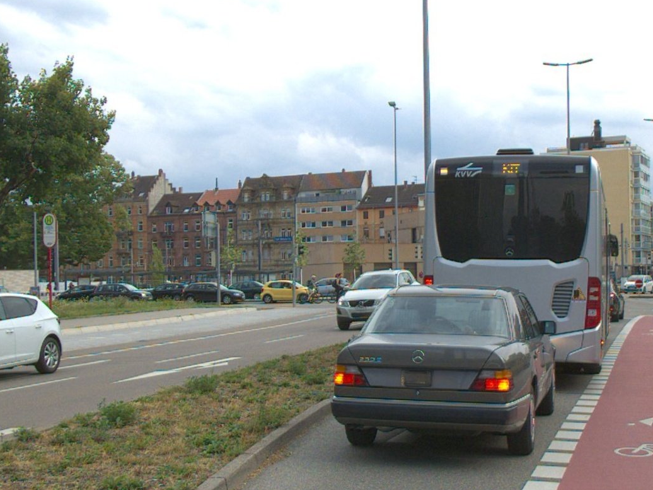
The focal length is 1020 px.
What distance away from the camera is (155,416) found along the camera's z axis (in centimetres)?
1072

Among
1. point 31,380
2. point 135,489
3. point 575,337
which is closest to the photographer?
point 135,489

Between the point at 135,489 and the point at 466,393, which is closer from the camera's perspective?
the point at 135,489

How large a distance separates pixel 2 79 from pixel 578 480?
35.8 meters

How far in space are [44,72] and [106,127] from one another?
3.21 m

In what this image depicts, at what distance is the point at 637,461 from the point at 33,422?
656cm

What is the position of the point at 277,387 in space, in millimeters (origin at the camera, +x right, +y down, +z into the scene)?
(-636, 1784, 13328)

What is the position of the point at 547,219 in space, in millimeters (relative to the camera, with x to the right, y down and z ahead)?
(3067, -346, 14086)

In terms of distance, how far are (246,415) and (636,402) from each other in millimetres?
5205

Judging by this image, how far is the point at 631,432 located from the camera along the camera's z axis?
10253mm

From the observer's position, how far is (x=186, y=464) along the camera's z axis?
25.8ft

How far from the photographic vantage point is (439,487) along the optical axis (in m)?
7.53

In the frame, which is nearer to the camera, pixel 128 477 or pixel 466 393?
pixel 128 477

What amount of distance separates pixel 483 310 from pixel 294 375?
6050mm

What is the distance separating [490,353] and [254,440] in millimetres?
2199

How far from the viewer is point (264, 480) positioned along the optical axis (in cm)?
771

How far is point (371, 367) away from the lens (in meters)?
8.43

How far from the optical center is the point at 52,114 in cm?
4064

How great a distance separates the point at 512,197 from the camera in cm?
1423

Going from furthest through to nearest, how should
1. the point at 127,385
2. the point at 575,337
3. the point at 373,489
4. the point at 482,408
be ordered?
the point at 127,385, the point at 575,337, the point at 482,408, the point at 373,489

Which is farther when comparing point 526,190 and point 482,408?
point 526,190

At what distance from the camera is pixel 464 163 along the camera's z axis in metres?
14.4

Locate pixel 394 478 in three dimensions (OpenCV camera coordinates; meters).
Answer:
(0.54, 1.74, 7.94)
